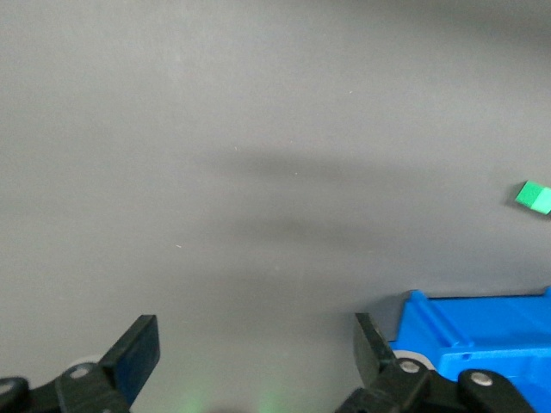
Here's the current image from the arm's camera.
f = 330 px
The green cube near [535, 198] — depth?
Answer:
Estimated at 0.519 m.
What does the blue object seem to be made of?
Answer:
Plastic
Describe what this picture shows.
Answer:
A robot gripper's two black fingers reach over a plain grey surface, with a blue container at the lower right and a small green block at the right edge.
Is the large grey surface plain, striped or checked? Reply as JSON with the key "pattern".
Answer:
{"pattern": "plain"}
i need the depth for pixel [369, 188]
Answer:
0.510 m, roughly.
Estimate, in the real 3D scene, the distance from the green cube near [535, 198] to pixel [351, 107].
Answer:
Best guess: 0.331 m.
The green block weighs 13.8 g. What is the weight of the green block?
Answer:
13.8 g
